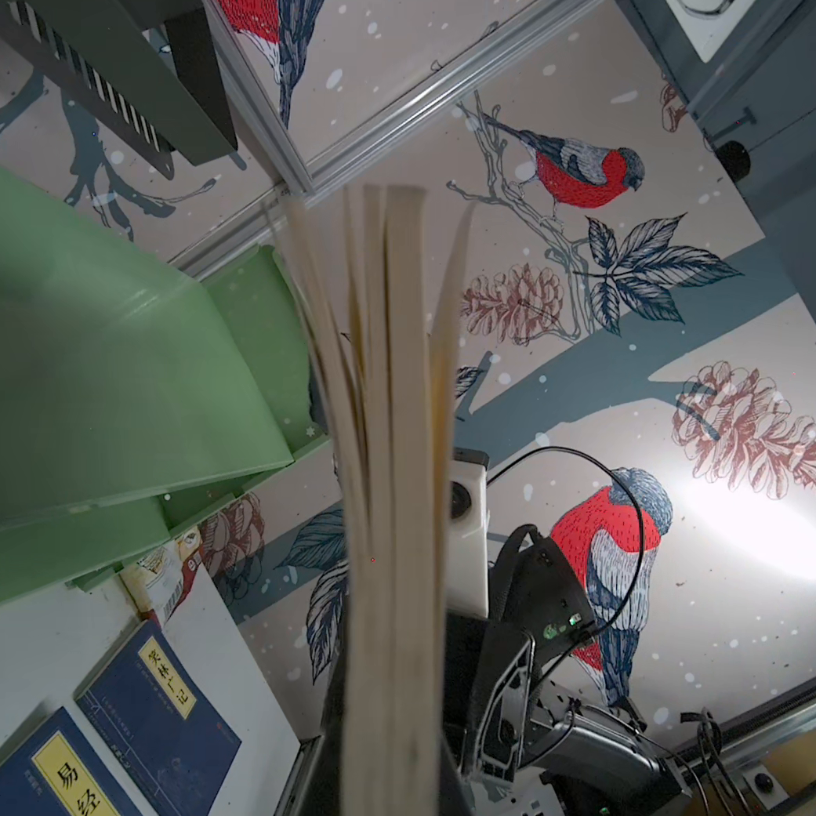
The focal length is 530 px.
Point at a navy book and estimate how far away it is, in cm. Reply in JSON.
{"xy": [175, 745], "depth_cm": 56.8}
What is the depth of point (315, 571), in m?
0.862
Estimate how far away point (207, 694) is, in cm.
67.3
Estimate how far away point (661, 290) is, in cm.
75.9
